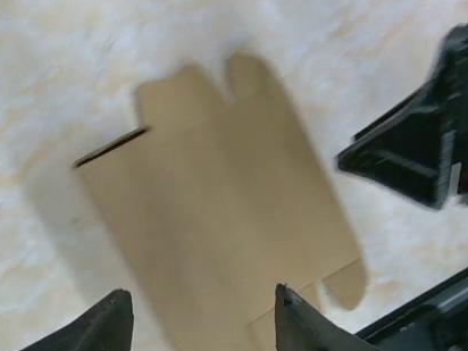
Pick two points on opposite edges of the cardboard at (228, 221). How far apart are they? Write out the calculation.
Real size ≈ 19.4 cm
Edges: (135, 273), (322, 170)
Apparent size = √((322 - 135)² + (273 - 170)²) = 213 px
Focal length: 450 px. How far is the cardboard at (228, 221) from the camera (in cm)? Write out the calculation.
Depth = focal length · real size / apparent size = 450 · 19.4 / 213 = 41.0 cm
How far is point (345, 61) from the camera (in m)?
0.415
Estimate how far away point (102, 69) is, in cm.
34.8
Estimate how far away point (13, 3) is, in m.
0.328
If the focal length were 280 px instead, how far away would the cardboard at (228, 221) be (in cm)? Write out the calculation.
Depth = focal length · real size / apparent size = 280 · 19.4 / 213 = 25.5 cm
